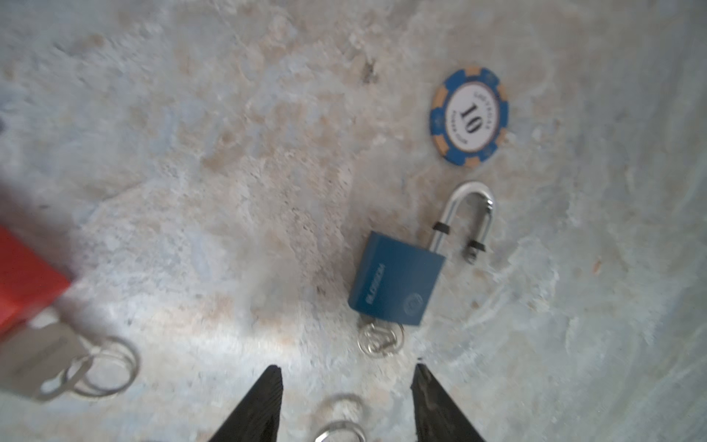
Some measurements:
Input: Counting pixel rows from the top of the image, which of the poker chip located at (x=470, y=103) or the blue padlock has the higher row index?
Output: the blue padlock
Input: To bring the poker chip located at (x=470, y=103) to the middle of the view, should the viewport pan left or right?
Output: right
